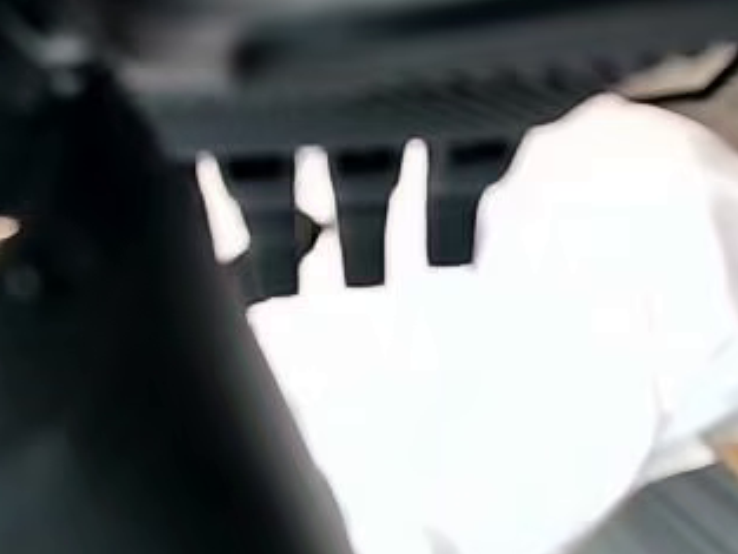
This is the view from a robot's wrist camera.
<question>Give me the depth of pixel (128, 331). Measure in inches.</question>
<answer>Close to 3.2 in.</answer>
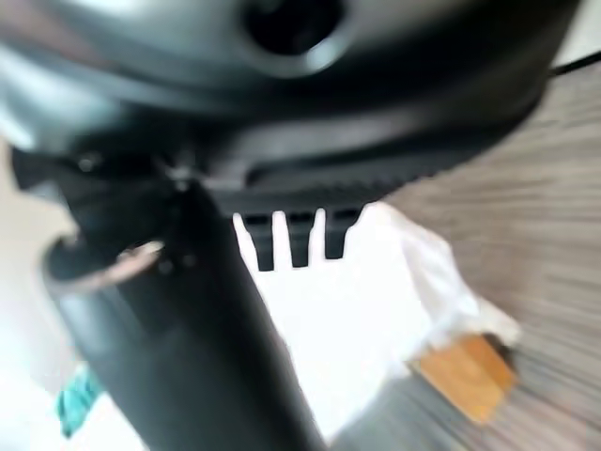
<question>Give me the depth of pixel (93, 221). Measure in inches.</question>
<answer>Close to 4.5 in.</answer>
